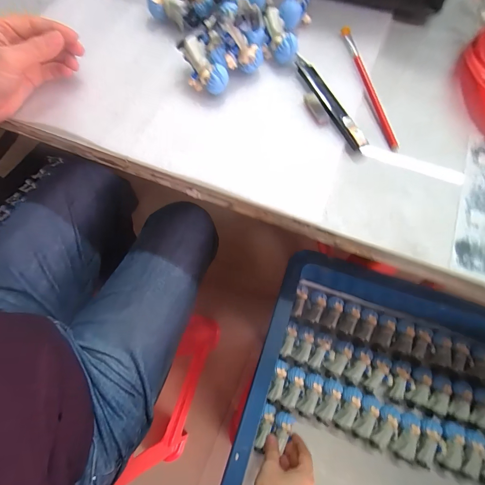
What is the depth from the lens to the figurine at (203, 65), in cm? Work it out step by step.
Opposite edges: (179, 42), (222, 92)
Real size across the view ≈ 6.9 cm
Size in pixels = sqrt((222 - 179)^2 + (92 - 42)^2) = 66 px
Focal length ≈ 290 px
Distance = focal length * real size / size in pixels = 290 * 6.9 / 66 = 30.3 cm
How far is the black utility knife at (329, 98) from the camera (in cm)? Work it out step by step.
Opposite edges: (296, 56), (361, 147)
Real size across the view ≈ 11.8 cm
Size in pixels = sqrt((361 - 296)^2 + (147 - 56)^2) = 112 px
Distance = focal length * real size / size in pixels = 290 * 11.8 / 112 = 30.6 cm
